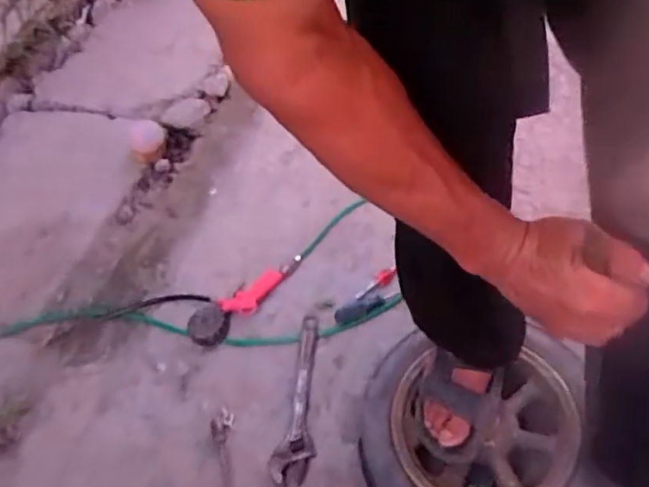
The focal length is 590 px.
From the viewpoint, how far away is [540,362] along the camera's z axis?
3.077 ft

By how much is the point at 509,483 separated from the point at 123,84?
4.839 feet

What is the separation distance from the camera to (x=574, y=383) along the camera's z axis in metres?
0.945

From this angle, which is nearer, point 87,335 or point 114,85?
point 87,335

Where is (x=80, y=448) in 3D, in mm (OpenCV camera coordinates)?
(-428, 359, 1105)

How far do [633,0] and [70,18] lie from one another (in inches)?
71.46

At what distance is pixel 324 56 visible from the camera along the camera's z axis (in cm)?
35.2

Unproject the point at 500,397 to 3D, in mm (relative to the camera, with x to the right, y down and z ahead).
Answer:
(269, 233, 903)

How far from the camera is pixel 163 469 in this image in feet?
3.497

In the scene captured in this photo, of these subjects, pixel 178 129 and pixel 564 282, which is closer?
pixel 564 282

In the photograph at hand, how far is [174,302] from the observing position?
48.74 inches

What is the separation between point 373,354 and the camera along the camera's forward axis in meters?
1.083

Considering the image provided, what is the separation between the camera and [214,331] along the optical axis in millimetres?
1164

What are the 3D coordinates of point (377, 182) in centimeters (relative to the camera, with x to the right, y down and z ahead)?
(3.9, -4.4, 42.4)

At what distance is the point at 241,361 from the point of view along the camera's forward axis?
44.69 inches

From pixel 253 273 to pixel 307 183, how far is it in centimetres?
25.9

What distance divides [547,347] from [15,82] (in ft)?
5.427

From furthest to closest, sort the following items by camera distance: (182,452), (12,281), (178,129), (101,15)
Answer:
(101,15) > (178,129) > (12,281) > (182,452)

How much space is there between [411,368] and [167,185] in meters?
0.791

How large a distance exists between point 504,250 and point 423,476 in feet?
1.756

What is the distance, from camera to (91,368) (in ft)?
3.816

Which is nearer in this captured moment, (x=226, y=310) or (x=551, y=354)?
(x=551, y=354)

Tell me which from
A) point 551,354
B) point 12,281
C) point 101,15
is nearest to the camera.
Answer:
point 551,354
